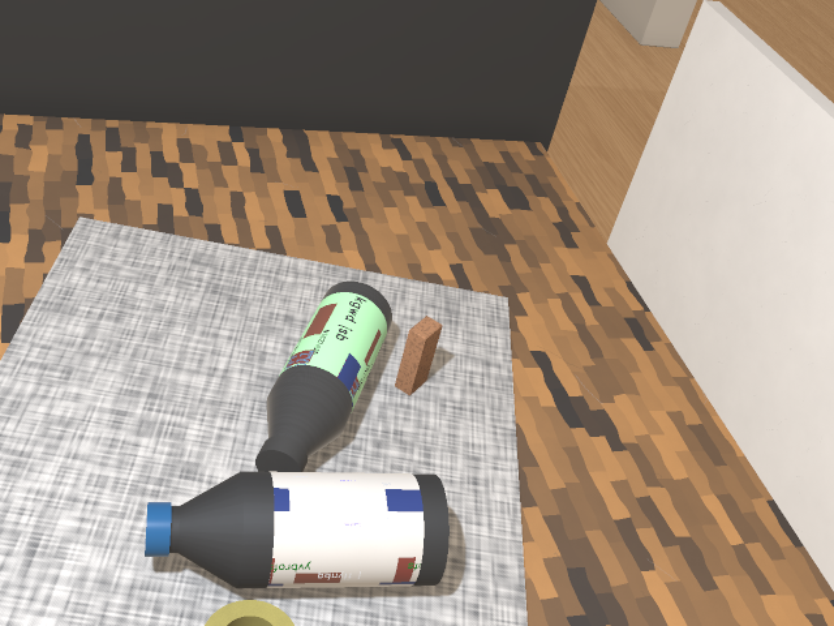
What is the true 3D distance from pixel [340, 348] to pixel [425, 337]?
6 centimeters

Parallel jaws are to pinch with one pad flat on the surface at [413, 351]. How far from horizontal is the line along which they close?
0 deg

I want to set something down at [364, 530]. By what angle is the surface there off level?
39 deg

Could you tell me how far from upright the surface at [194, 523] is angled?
49 deg

